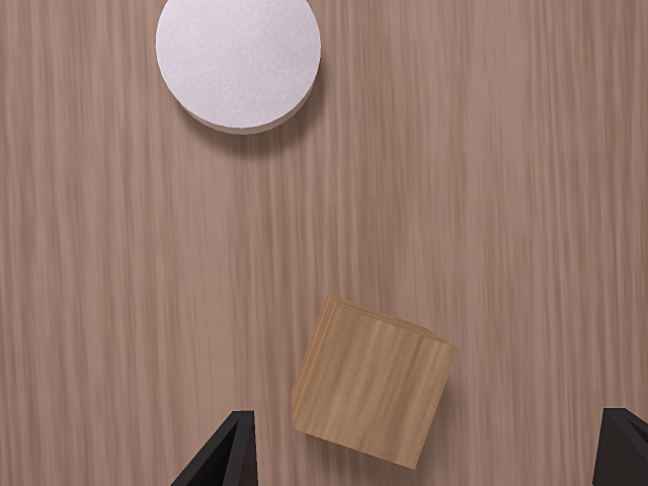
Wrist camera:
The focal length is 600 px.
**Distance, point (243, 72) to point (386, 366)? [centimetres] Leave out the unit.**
9

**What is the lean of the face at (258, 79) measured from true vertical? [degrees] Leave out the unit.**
90

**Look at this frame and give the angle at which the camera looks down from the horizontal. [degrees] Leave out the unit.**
85

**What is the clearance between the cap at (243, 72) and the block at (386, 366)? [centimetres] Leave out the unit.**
5

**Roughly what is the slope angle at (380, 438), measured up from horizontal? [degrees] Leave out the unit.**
0

